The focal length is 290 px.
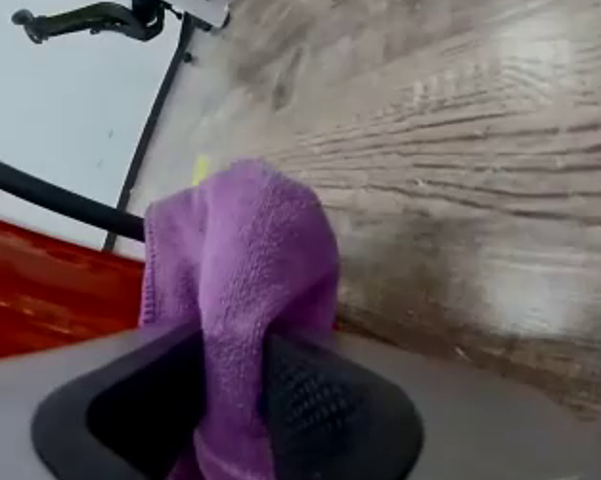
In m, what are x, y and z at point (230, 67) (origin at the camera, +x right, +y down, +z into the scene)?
(-0.143, -0.376, 0.546)

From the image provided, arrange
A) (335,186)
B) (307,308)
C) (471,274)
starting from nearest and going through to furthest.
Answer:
(307,308), (471,274), (335,186)

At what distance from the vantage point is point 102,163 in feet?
6.27

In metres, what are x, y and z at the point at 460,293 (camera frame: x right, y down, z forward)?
(0.074, 0.026, 0.133)

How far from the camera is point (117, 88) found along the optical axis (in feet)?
6.03

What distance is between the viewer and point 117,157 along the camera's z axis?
1.97m

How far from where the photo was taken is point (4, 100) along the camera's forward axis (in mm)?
1326

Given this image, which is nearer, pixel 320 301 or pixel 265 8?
pixel 320 301

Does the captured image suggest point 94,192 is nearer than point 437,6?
No

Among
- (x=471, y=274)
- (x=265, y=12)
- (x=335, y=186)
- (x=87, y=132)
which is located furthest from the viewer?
(x=87, y=132)

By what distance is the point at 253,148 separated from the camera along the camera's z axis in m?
0.35

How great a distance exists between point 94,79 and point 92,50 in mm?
263

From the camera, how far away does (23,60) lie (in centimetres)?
132.3

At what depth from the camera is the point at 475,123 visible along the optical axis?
0.446ft

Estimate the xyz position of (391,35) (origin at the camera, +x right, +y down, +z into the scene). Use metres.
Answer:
(0.078, -0.152, 0.189)

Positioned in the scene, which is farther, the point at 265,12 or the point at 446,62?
the point at 265,12

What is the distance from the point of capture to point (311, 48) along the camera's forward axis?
28.6 centimetres

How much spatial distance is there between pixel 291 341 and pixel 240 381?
2.5cm

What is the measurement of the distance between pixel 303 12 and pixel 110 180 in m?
2.27

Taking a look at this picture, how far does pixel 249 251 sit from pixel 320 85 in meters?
0.23

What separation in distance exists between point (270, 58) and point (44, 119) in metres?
2.36

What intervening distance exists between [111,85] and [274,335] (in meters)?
2.61

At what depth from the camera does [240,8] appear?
0.65 m
